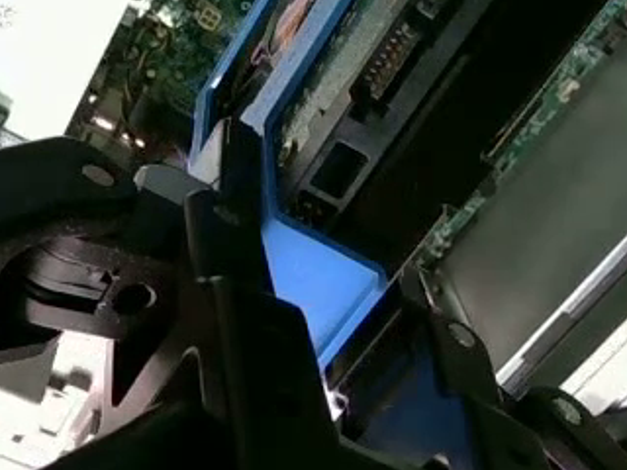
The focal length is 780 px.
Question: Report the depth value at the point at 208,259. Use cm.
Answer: Around 10.4 cm.

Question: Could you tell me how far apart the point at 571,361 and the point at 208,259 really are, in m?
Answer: 0.307 m or so.

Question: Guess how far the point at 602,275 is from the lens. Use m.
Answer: 0.359 m, roughly.

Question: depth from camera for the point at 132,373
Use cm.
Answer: Somewhere near 10.8 cm.

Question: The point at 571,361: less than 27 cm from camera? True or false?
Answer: False

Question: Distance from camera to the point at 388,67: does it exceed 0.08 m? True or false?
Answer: True

